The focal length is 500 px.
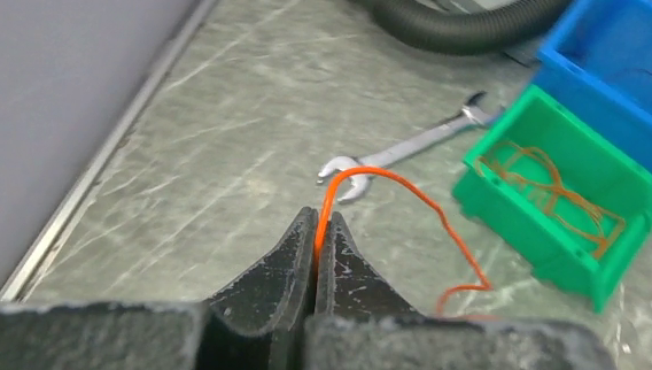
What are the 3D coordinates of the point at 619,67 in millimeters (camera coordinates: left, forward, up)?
(-342, 555, 137)

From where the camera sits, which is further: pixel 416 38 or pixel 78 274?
pixel 416 38

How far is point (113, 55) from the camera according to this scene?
0.487 meters

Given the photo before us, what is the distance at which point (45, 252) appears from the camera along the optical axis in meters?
0.448

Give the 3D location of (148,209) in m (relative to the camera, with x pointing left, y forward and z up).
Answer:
(0.163, 0.465, -0.022)

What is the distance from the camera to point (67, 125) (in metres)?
0.458

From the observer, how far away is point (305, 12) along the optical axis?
1.892 feet

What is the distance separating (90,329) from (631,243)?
51.2 cm

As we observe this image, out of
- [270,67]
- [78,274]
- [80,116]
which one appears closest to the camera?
[78,274]

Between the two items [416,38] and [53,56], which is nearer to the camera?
[53,56]

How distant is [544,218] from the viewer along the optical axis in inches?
16.22

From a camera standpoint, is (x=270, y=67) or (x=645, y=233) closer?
(x=645, y=233)

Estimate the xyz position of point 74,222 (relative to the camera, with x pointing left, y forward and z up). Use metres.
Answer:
(0.227, 0.456, -0.033)

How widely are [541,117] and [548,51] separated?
66 millimetres

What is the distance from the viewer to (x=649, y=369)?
44.8 centimetres

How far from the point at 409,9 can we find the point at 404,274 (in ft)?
0.877

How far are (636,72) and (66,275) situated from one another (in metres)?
0.625

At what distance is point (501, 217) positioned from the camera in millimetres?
458

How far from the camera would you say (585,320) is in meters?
0.461

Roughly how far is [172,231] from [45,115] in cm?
14.6

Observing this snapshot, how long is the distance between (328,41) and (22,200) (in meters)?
0.343

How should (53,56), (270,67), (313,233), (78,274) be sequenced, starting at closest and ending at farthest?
1. (313,233)
2. (53,56)
3. (78,274)
4. (270,67)

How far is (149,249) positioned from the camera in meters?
0.451
